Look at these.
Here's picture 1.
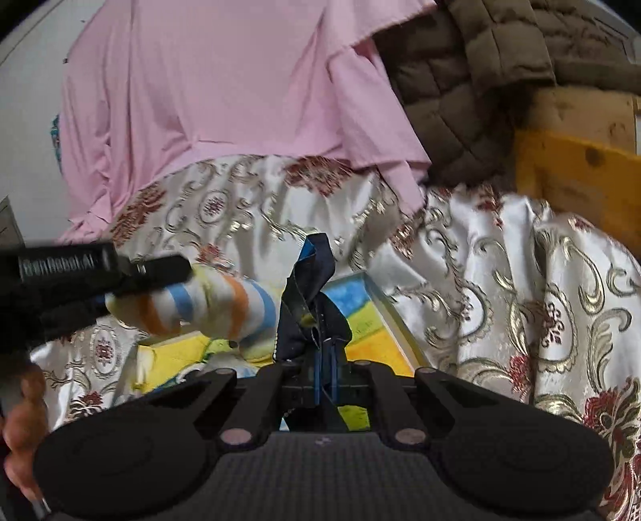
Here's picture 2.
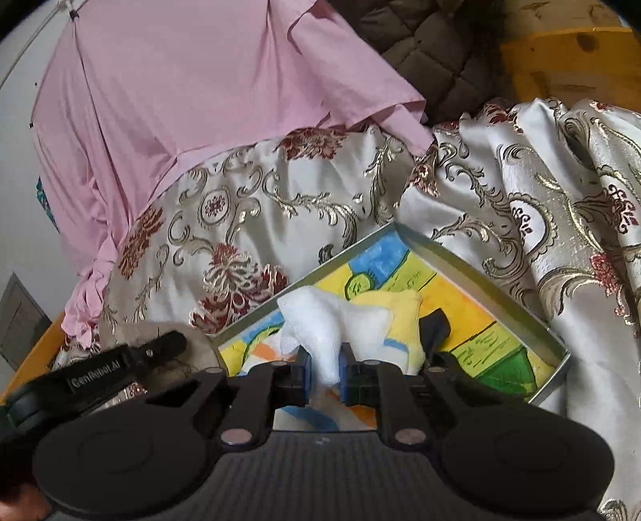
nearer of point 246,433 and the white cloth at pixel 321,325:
Point 246,433
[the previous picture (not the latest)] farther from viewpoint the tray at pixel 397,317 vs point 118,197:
Point 118,197
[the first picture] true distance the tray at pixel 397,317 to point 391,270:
9cm
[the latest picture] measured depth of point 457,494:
4cm
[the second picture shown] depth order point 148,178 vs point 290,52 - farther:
Point 148,178
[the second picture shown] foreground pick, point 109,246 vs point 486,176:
Point 486,176
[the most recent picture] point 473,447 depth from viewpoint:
5cm
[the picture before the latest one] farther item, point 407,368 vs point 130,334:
Point 130,334
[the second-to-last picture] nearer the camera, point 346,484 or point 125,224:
Point 346,484
